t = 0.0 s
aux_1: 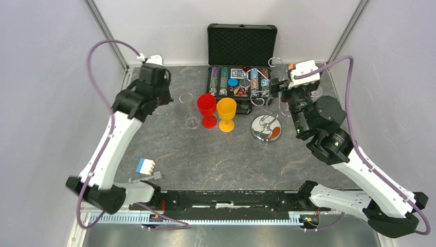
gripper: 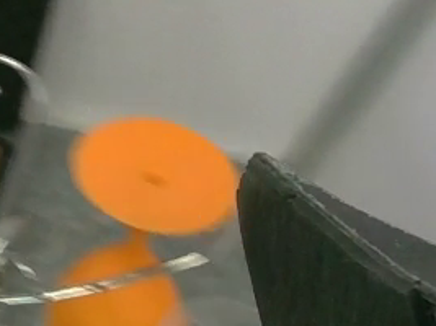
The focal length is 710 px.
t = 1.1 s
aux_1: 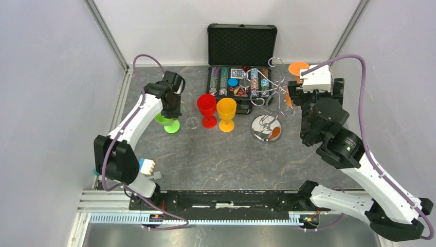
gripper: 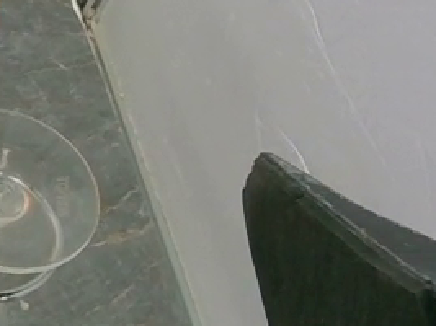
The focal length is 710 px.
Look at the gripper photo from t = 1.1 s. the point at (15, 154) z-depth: 25.3 centimeters
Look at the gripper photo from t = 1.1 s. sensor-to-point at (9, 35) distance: 73.0 centimeters
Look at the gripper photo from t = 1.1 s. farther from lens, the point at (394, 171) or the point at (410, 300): The point at (394, 171)
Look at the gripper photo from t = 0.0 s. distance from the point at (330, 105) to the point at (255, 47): 12.5 centimeters
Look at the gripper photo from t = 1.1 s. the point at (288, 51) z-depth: 60.6 centimeters
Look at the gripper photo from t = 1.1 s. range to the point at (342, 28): 55.8 centimeters
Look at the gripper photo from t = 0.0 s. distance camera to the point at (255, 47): 78.3 centimeters
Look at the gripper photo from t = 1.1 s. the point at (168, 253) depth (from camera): 68.9 centimeters
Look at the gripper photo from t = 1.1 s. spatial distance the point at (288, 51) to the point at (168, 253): 22.4 centimeters
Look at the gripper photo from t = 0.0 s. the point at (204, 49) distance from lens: 77.2 centimeters
